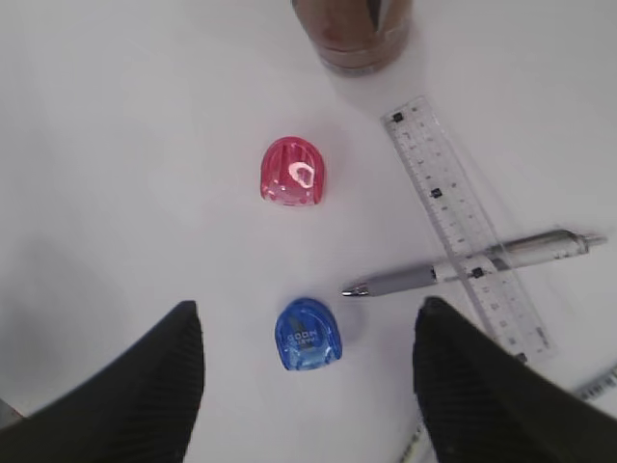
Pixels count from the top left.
The pink sharpener at [293, 173]: how wide?
3.8 cm
The blue sharpener at [307, 335] — how wide is it in reality?
3.8 cm
How far apart, point to point, are the pen at [405, 279] and the pink sharpener at [293, 173]?
9.1 cm
